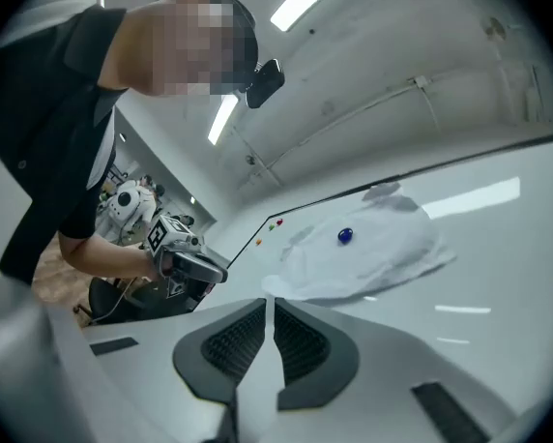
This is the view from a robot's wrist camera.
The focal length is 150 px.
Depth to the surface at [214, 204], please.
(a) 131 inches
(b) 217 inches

a

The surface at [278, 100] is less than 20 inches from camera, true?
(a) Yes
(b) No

b

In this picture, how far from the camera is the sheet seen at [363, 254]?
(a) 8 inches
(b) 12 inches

a

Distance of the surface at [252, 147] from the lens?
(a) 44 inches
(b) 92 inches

b

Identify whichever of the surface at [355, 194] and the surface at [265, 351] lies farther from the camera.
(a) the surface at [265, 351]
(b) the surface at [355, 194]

b

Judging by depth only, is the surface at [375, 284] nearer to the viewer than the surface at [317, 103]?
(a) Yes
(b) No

a

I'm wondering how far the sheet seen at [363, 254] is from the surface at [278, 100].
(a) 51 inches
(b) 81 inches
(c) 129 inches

b

